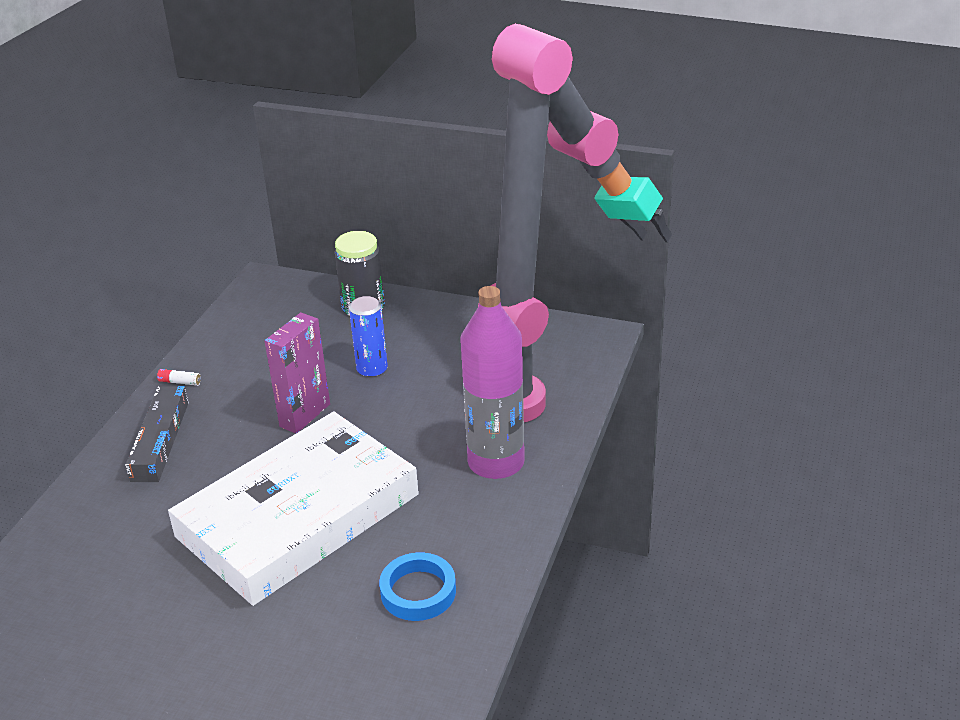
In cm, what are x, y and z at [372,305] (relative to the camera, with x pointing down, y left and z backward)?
(-8.9, 17.6, -203.0)

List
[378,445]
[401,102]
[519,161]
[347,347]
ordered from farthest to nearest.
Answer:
1. [401,102]
2. [347,347]
3. [378,445]
4. [519,161]

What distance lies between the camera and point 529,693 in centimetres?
242.1

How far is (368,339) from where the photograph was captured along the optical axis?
6.708 feet

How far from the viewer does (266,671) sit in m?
1.603

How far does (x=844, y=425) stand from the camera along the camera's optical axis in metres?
3.027

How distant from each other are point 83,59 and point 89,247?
1.527 metres

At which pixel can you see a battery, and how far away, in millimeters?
[179, 377], 2088 millimeters

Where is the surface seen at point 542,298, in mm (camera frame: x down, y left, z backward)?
(-118, -120, -2385)

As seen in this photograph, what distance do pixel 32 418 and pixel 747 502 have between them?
1.796m

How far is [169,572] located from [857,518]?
1.639 m

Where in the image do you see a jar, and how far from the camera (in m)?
[358, 268], 2.168 m

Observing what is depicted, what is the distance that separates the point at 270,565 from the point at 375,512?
18.6 cm

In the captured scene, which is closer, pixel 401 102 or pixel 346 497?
pixel 346 497

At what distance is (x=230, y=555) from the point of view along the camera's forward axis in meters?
1.696

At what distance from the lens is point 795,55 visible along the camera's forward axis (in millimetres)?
4792

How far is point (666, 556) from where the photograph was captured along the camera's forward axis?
106.27 inches

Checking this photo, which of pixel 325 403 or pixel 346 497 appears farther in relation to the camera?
pixel 325 403

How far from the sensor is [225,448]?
1.962 metres
